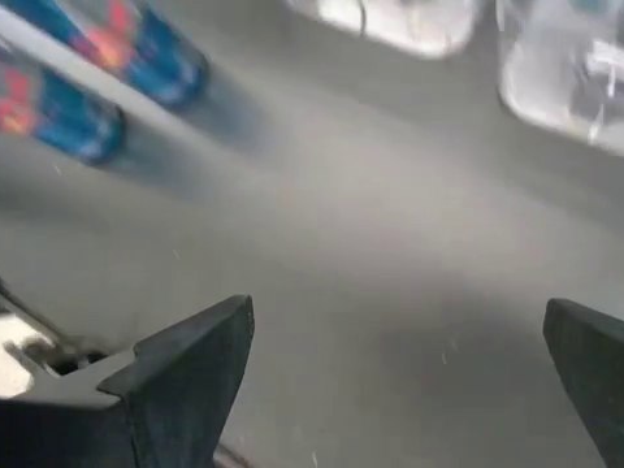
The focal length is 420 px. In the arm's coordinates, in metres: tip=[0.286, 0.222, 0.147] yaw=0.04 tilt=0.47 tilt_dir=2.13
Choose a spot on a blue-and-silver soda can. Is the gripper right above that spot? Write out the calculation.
Blue-and-silver soda can: at (4, 91)
Spot straight below the gripper: (437, 278)
Gap right in the image ≈ -0.235 m
Gap up in the image ≈ 0.106 m
Image right, in the arm's axes = (cos(yaw), sin(yaw)) = (cos(0.04), sin(0.04)) = (0.999, 0.040)
Image up, in the arm's axes = (-sin(yaw), cos(yaw)) = (-0.040, 0.999)
Move = gap right · image right + gap up · image up = -0.235 · (0.999, 0.040) + 0.106 · (-0.040, 0.999) = (-0.239, 0.096) m
Target = tip + move = (0.286, 0.222) + (-0.239, 0.096) = (0.047, 0.318) m
Length of the move = √((-0.239)² + 0.096²) = 0.258 m
Lined up (within 0.02 m)? 0.258 ≥ 0.02, so no
